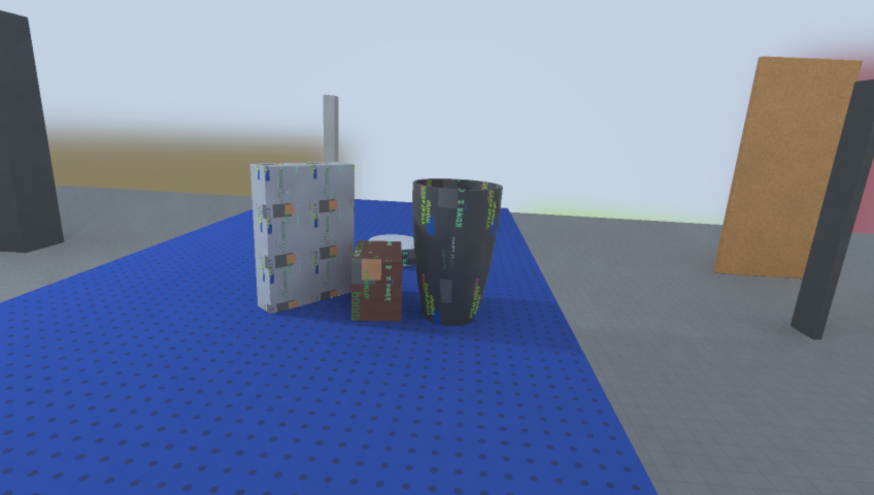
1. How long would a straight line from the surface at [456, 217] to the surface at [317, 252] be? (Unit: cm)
around 18.2 centimetres
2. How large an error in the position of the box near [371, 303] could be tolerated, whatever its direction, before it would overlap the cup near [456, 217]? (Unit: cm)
around 1.4 centimetres
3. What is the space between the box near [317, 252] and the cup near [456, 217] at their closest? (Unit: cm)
around 8.7 centimetres
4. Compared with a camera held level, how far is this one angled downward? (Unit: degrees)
around 15 deg
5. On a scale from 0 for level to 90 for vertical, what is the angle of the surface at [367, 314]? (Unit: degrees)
around 90 deg
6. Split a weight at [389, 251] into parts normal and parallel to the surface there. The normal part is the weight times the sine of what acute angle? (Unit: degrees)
around 90 deg
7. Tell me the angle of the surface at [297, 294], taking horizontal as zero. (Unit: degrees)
around 90 deg
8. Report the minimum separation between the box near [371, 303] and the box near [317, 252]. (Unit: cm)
around 0.4 centimetres
